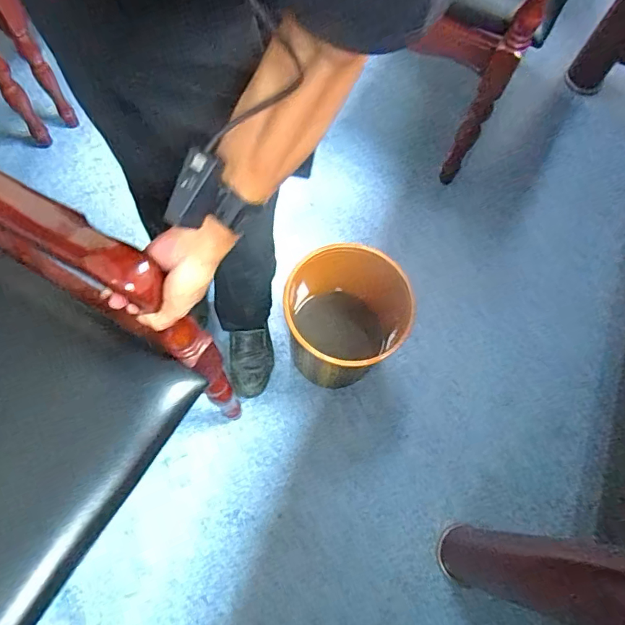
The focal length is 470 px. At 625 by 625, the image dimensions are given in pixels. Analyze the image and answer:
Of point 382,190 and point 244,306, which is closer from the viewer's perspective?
point 244,306

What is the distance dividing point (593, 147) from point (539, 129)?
17.3 cm

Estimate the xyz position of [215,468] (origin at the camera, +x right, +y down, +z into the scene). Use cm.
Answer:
(-22.8, 36.1, 106.5)

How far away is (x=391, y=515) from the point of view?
1.065m

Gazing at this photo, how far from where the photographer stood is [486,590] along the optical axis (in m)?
1.012

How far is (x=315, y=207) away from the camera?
1.367m

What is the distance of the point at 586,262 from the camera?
55.44 inches

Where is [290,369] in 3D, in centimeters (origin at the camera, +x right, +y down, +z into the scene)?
(-5.9, 14.5, 116.4)

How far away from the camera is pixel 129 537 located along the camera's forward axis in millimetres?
987

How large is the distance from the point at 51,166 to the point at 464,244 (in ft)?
4.019

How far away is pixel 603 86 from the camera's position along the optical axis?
1.661m

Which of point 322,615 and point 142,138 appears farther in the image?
point 322,615

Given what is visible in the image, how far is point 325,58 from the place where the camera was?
357 mm

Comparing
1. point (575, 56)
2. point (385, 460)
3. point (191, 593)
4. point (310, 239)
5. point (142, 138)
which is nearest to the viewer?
point (142, 138)

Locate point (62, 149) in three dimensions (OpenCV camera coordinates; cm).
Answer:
(-74.0, -47.6, 136.7)

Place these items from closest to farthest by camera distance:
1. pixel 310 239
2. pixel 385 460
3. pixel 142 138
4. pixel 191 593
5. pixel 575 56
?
pixel 142 138 → pixel 191 593 → pixel 385 460 → pixel 310 239 → pixel 575 56

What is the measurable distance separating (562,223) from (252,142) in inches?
52.57

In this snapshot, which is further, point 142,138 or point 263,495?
point 263,495

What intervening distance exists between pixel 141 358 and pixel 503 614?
92.5 cm

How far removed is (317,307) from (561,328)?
25.90 inches

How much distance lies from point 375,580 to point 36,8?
3.684 feet

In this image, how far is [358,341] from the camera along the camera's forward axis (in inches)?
46.54

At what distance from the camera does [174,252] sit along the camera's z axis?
0.478 meters
